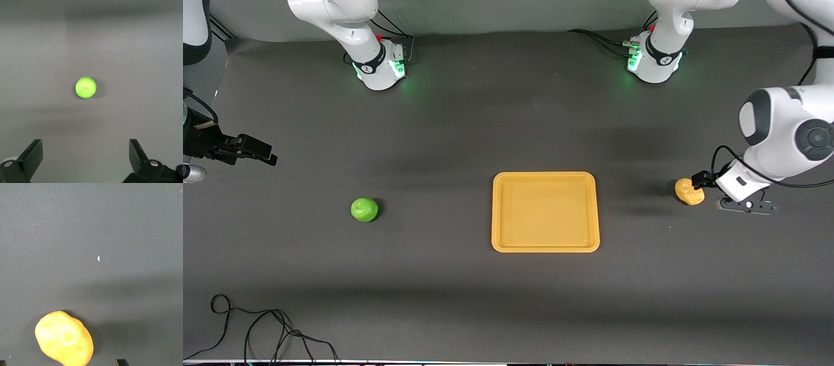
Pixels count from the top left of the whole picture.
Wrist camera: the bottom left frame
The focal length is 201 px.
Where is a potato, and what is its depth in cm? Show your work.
Pixel: (63, 338)
Opposite edges: (37, 322), (92, 355)
Size in pixels = sqrt((92 - 37)^2 + (355 - 322)^2) = 64 px
True size: about 9.2 cm
Distance from the camera = focal length * true size / size in pixels = 201 * 9.2 / 64 = 28.9 cm
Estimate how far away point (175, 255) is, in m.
0.290
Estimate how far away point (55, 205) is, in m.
0.281
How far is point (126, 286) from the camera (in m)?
0.303
